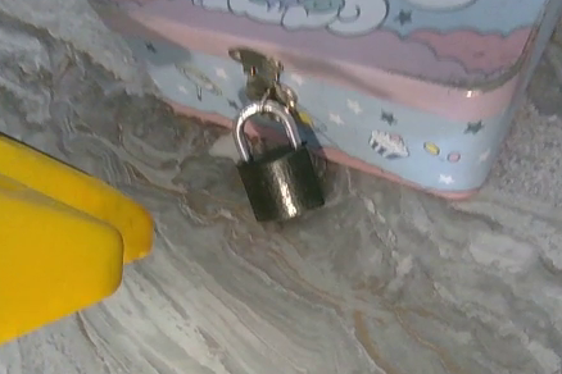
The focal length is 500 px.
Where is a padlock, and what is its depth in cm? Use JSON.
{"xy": [281, 181], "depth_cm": 20.9}
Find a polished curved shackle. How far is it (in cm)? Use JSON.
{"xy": [272, 108], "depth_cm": 19.9}
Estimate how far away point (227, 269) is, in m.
0.227
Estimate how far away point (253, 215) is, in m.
0.233
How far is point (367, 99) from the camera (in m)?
0.172
